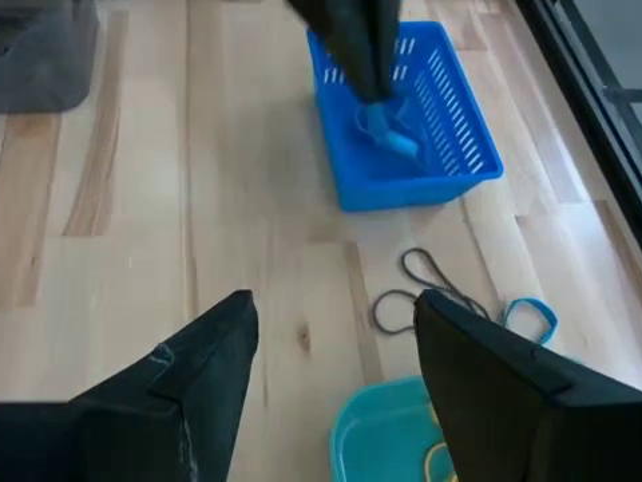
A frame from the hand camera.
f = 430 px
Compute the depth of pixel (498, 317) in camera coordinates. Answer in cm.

Around 31.1 cm.

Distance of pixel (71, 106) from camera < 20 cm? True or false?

False.

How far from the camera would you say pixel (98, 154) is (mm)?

Around 325 mm.

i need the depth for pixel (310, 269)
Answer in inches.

Around 12.1 in.

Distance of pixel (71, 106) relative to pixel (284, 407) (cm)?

Around 28.4 cm.

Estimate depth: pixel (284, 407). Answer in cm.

Around 26.6 cm.

